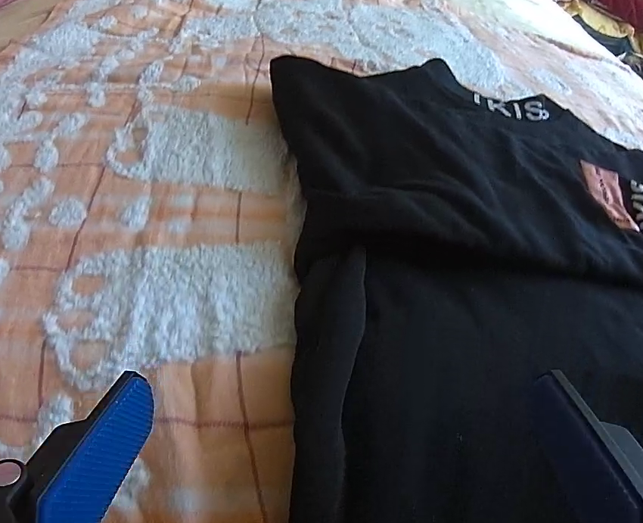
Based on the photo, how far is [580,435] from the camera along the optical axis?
0.259 ft

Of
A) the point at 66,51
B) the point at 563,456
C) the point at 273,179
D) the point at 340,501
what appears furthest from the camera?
the point at 66,51

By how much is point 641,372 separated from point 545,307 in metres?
0.063

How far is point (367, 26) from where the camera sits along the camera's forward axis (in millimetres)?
463

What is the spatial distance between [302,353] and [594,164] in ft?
1.038

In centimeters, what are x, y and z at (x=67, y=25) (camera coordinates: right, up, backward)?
(-23.7, 21.5, -34.4)

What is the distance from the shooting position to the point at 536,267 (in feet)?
0.761

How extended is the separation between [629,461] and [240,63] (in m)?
0.345

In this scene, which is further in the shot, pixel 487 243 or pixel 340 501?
pixel 487 243

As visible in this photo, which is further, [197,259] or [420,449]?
[197,259]

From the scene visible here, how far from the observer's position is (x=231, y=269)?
207 millimetres

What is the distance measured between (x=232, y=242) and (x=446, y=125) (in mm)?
167

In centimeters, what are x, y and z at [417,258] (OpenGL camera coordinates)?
(4.6, 0.1, -22.1)

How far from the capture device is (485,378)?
17.4 centimetres

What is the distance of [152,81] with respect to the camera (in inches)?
11.71

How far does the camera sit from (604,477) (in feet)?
0.223

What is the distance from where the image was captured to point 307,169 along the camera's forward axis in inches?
9.72

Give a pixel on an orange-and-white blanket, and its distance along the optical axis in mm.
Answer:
(75,222), 206 mm
